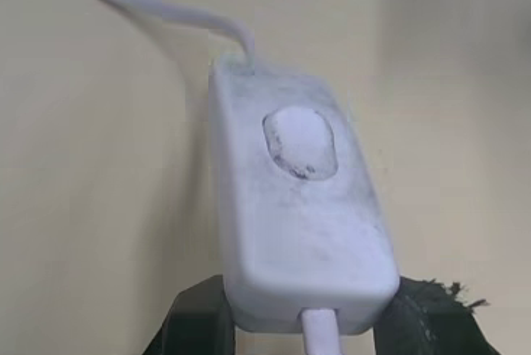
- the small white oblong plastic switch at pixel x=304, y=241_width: 27 mm
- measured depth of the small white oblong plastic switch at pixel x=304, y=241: 90 mm
